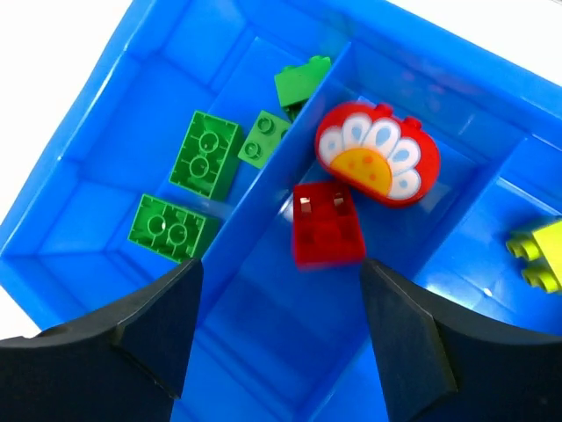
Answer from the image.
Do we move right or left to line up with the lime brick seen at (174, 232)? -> Left
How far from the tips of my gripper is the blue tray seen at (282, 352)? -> 3.3 inches
